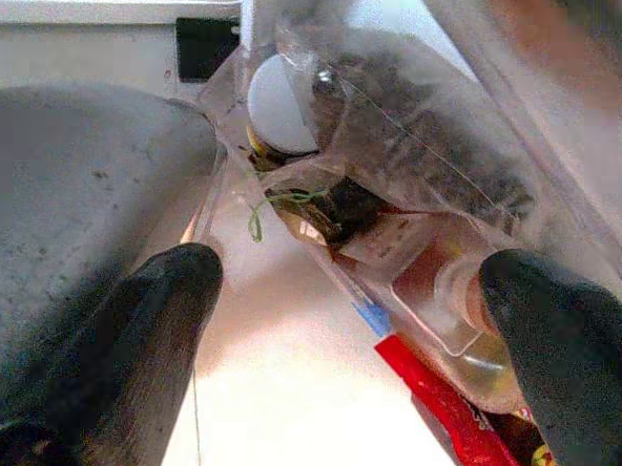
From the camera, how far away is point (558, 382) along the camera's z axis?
0.074 m

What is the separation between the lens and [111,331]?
0.208 ft

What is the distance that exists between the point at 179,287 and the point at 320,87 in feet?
0.677

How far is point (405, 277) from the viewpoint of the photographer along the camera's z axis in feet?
0.771

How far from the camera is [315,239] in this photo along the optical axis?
31.0cm

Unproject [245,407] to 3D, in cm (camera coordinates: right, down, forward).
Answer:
(-8.2, 21.7, 53.5)

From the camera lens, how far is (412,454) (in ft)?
1.825

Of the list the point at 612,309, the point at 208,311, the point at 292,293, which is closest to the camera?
the point at 612,309

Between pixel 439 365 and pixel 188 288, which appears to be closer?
pixel 188 288

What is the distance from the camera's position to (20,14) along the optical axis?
47.3cm

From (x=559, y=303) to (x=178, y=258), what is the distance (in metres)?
0.069

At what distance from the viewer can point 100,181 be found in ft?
0.311

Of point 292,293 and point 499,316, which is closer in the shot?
point 499,316

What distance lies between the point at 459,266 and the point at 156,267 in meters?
0.172

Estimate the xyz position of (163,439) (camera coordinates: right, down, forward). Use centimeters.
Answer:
(-2.5, 3.6, 7.4)

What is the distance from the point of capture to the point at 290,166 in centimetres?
27.8

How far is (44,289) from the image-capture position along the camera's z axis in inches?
2.90

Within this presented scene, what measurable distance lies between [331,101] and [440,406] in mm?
230

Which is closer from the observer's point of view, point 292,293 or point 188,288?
point 188,288

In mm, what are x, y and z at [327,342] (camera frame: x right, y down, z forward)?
(21, 138, 541)

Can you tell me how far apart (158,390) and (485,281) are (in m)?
0.075

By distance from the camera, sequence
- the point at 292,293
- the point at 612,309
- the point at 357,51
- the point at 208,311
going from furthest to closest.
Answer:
the point at 292,293
the point at 357,51
the point at 208,311
the point at 612,309

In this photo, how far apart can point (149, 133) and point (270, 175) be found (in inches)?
6.30
